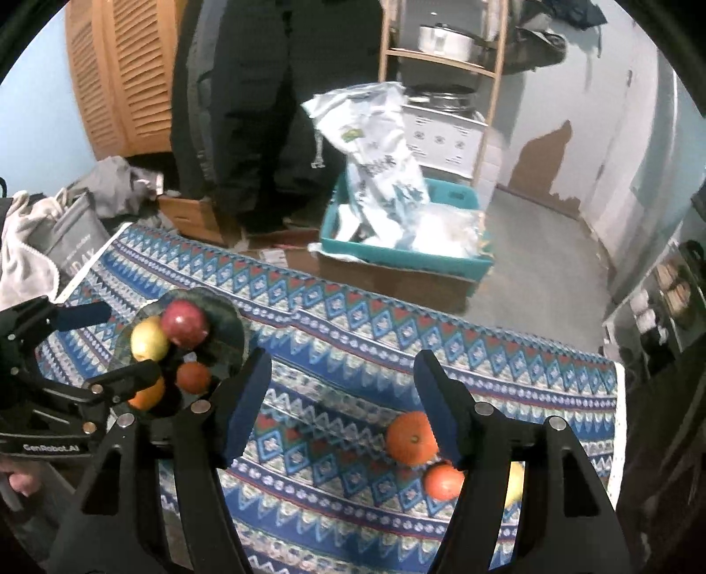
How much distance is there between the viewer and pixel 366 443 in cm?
28.4

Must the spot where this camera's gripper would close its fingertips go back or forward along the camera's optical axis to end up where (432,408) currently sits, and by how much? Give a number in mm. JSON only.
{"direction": "back", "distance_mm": 43}

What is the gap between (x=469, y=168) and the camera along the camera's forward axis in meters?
0.61

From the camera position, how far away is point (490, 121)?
0.51 m

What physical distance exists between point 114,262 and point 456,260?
73.7 cm

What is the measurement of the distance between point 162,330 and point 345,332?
26.9 centimetres

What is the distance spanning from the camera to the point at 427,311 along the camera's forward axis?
1.238 feet

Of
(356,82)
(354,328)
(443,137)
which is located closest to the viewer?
(354,328)

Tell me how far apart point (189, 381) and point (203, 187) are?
561 mm

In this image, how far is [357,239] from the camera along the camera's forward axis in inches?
23.54

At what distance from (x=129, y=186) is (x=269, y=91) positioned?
25.20 inches

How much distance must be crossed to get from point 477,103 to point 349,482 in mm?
1038

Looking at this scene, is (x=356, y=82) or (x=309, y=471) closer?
(x=309, y=471)

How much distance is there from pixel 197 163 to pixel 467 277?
70.9cm

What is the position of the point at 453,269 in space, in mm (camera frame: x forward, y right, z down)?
(506, 221, -32)

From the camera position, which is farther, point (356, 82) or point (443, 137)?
point (443, 137)

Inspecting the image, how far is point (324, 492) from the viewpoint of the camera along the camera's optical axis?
0.794 feet

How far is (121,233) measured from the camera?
0.50 m

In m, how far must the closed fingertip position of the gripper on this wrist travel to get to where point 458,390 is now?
0.06

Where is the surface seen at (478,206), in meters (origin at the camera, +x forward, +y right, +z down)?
(0.574, 0.329, -0.190)

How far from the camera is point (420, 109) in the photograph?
53.7 cm

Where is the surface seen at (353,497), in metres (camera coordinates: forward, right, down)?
(0.241, 0.014, 0.241)

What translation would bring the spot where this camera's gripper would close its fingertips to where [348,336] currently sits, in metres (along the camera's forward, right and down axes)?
(0.234, 0.008, 0.031)

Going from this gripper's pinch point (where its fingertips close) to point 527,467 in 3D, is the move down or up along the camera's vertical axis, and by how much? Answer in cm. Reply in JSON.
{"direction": "down", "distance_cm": 2.1}

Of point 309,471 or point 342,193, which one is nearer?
point 309,471

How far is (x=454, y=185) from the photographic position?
24.60 inches

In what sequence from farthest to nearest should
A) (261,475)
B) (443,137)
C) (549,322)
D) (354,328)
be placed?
1. (549,322)
2. (443,137)
3. (354,328)
4. (261,475)
